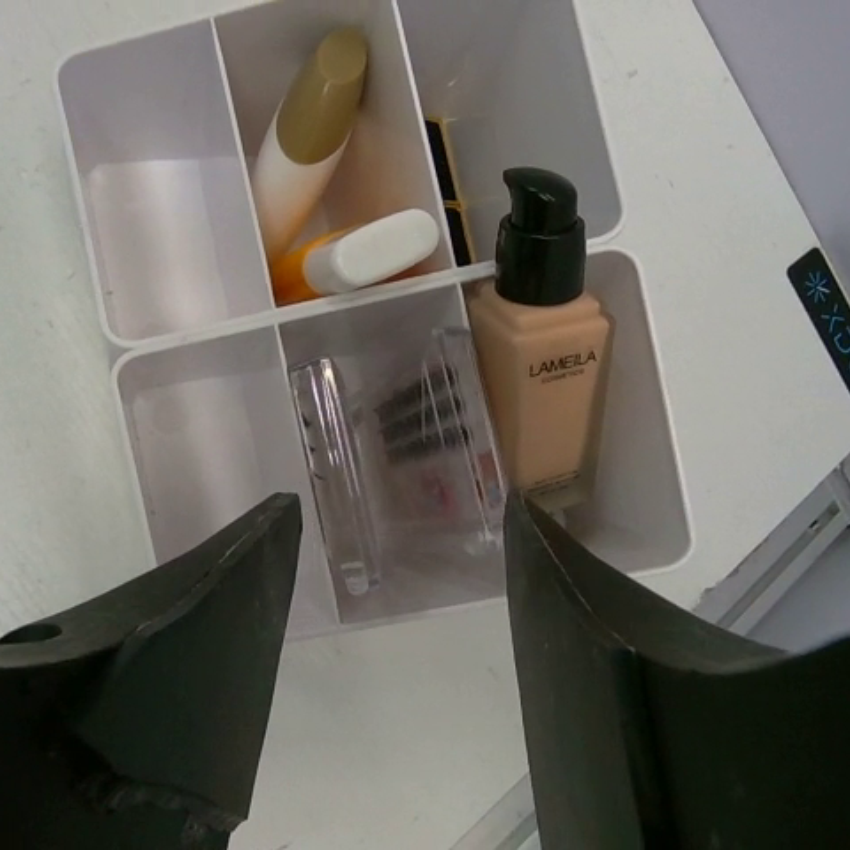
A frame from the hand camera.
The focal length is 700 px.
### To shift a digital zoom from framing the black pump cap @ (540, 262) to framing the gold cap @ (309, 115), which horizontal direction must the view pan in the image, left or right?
left

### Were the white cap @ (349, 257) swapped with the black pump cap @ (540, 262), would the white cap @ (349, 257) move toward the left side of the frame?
no

